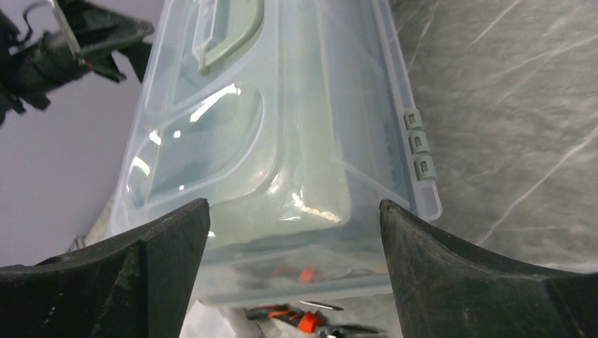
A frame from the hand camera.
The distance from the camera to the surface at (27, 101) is 39.3 cm.
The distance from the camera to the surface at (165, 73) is 25.5 cm.
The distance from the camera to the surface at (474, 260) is 7.5 cm.
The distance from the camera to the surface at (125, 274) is 8.1 cm.
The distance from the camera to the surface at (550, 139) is 26.7 cm.
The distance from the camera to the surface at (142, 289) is 8.9 cm.
